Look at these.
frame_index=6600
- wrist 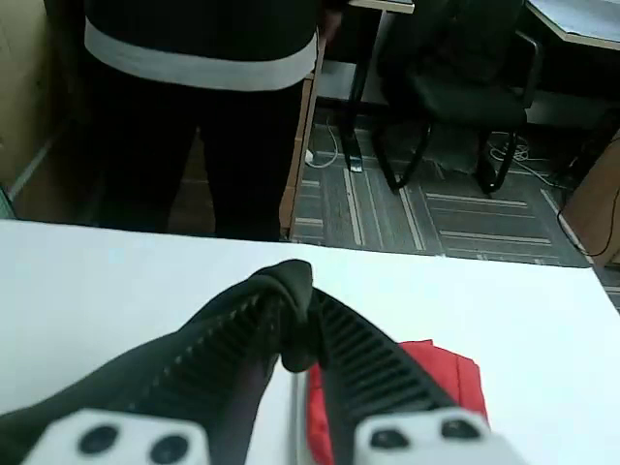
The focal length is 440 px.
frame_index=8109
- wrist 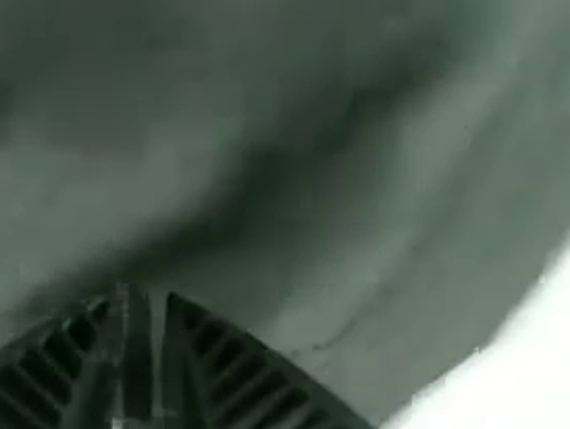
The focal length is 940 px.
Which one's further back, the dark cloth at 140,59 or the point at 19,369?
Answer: Looks like the dark cloth at 140,59.
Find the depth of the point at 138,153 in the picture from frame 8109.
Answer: About 0.17 m.
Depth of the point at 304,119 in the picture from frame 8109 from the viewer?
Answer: Estimated at 0.17 m.
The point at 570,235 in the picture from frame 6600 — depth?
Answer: About 1.94 m from the camera.
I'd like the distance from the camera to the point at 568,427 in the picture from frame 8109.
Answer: Around 0.21 m.
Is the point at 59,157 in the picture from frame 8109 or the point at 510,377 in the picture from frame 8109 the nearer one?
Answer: It's the point at 59,157 in the picture from frame 8109.
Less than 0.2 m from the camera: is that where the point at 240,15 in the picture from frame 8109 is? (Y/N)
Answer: Y
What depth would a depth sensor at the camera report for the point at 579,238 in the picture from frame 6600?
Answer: Close to 1.94 m.
